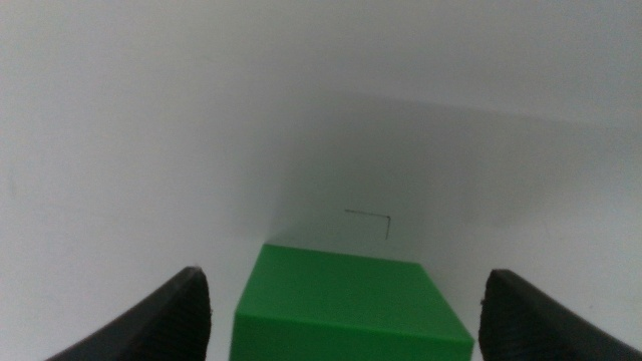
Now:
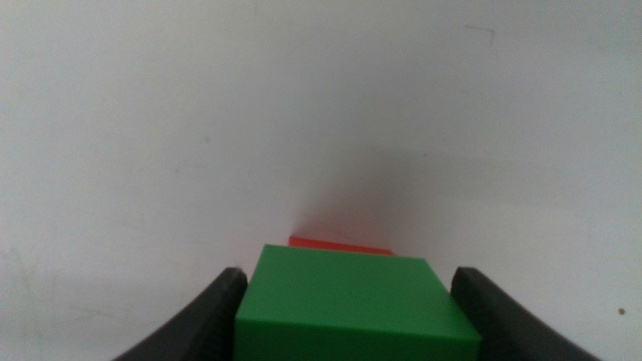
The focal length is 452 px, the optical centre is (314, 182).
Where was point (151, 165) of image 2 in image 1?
out of view
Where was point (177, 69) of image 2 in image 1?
out of view
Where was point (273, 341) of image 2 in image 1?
moved
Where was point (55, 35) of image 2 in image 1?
out of view
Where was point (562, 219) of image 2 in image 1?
out of view
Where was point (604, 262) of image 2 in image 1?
out of view
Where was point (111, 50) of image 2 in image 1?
out of view
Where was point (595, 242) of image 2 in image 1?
out of view
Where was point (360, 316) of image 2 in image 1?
on the gripper
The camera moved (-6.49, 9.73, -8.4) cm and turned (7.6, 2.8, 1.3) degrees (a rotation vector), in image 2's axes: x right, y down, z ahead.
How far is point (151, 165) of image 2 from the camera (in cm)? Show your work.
Same point in image 1: out of view, so can't triangulate
Depth ≈ 20.9 cm
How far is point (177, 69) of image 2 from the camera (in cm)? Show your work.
Same point in image 1: out of view, so can't triangulate
Depth ≈ 21.1 cm
